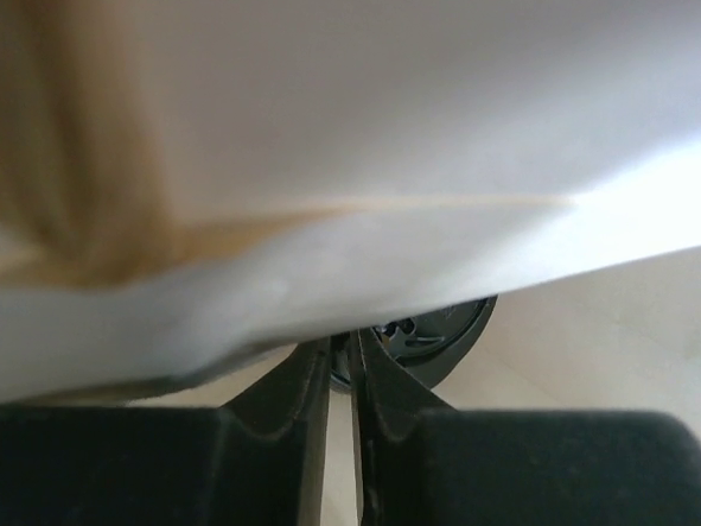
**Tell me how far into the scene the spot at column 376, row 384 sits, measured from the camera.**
0.090 m.

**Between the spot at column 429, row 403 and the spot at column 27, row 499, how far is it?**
0.062 m.

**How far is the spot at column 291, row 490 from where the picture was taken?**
0.060 m.

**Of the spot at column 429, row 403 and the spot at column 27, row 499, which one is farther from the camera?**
The spot at column 429, row 403.

